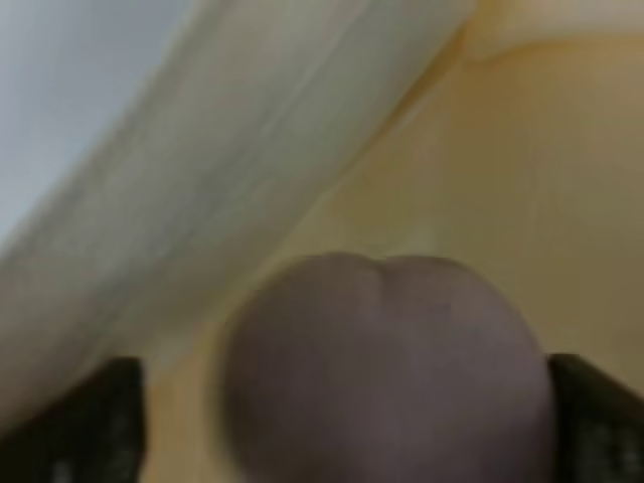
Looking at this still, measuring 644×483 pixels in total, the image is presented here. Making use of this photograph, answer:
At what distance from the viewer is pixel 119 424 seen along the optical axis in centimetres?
10.4

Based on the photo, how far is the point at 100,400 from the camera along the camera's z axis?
0.318ft

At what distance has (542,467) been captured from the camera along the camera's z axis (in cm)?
10.8

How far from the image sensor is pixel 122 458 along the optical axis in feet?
0.345

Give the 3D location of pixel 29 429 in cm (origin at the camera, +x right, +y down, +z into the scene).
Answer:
(-4.2, 2.6, 8.8)

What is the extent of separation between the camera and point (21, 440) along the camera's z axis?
8.5cm

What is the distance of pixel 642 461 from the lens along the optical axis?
0.289 ft

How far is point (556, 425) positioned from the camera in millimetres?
112

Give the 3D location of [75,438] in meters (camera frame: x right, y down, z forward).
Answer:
(-0.035, 0.028, 0.089)

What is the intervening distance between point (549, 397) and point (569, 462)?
0.011 metres

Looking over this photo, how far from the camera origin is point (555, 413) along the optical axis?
0.369 feet

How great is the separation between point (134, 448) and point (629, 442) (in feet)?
0.271

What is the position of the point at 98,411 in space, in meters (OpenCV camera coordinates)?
(-0.035, 0.026, 0.095)

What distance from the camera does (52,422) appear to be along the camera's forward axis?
0.090 metres
